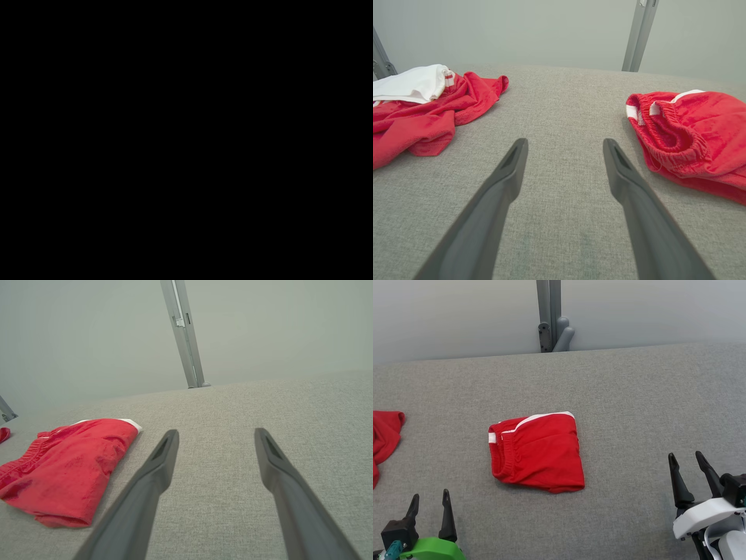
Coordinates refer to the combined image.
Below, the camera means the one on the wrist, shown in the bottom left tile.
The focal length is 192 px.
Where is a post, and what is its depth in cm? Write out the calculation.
Pixel: (184, 338)
Edge pixels: (174, 335), (194, 330)
Size in the image = sqrt((194 - 174)**2 + (335 - 330)**2) = 21 px
True size ~ 7.6 cm
Depth = focal length * true size / size in the image = 192 * 7.6 / 21 = 69.5 cm
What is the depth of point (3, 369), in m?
0.841
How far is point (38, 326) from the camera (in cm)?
72.6
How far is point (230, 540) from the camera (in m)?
0.168
